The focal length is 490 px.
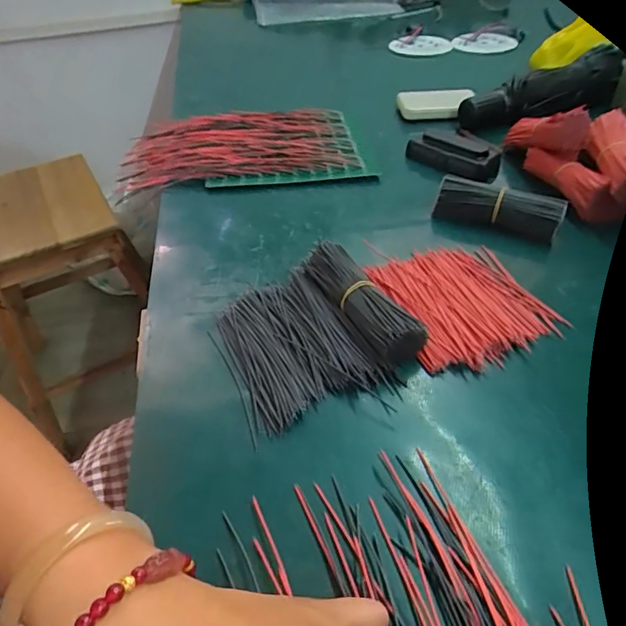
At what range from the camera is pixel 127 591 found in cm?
17.4

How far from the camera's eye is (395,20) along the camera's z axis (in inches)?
39.53

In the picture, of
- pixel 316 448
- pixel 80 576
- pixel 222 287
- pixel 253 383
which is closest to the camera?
pixel 80 576

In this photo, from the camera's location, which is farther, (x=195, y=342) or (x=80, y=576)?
(x=195, y=342)

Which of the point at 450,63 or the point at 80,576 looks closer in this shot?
the point at 80,576

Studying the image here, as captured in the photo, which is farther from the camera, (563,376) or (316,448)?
(563,376)

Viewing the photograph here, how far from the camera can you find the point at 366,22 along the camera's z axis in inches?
41.32

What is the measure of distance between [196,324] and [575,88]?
22.02 inches

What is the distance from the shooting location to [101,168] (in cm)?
147.3

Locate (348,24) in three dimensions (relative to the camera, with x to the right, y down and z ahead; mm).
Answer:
(77, -627, 1059)

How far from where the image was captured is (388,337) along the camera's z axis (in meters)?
0.332

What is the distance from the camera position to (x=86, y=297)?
4.739 ft

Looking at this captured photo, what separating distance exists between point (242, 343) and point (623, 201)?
0.366 m

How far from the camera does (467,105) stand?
0.614 meters

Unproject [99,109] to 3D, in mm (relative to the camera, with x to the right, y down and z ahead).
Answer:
(-617, -588, 1411)

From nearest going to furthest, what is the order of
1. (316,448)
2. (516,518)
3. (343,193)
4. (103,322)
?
(516,518), (316,448), (343,193), (103,322)

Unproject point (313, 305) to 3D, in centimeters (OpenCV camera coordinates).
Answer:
(0.0, -0.6, 38.5)

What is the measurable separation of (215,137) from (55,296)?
1072 mm

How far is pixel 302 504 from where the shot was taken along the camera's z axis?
0.279 m

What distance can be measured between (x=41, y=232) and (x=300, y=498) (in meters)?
0.898

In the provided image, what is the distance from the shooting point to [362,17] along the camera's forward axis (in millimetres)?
1033

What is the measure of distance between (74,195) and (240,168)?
1.930ft

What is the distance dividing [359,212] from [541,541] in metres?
0.355
